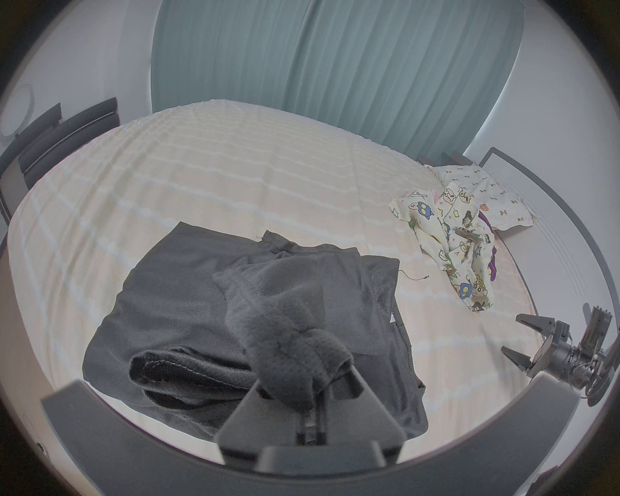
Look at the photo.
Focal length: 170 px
Looking at the spot at (460, 295) and the spot at (429, 364), the one further back is the spot at (460, 295).
Along the optical axis, the spot at (304, 103) is offset behind the spot at (294, 210) by 82.5 cm.
When the spot at (273, 236) and the spot at (222, 151) are compared by camera distance, the farther is the spot at (222, 151).
The spot at (163, 231) lies at roughly 18.4 cm from the camera.
